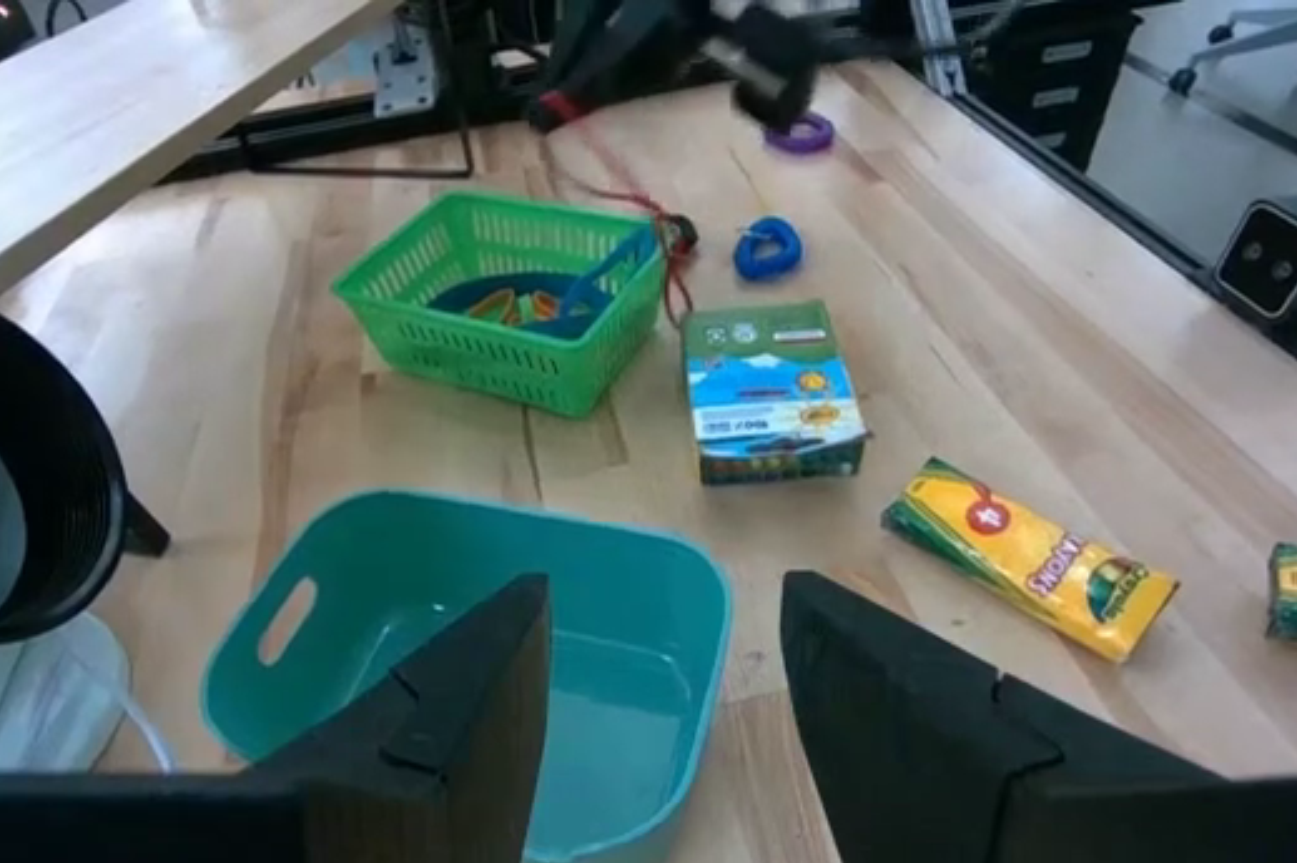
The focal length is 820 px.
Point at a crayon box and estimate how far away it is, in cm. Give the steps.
Location: (776, 417)
Endpoints: (690, 401), (850, 385)
Apparent size = sqrt((850 - 690)^2 + (401 - 385)^2) = 161 px
Actual size: about 7.1 cm
Distance = focal length * actual size / apparent size = 820 * 7.1 / 161 = 36.2 cm
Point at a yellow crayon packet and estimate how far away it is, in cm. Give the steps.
Location: (1082, 588)
Endpoints: (1006, 598), (1045, 519)
Apparent size = sqrt((1045 - 1006)^2 + (598 - 519)^2) = 88 px
Actual size: about 3.3 cm
Distance = focal length * actual size / apparent size = 820 * 3.3 / 88 = 30.8 cm
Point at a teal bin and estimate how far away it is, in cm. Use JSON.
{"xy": [402, 553], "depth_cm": 30.7}
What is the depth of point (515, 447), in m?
0.395
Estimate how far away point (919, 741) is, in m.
0.070
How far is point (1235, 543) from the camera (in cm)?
31.0
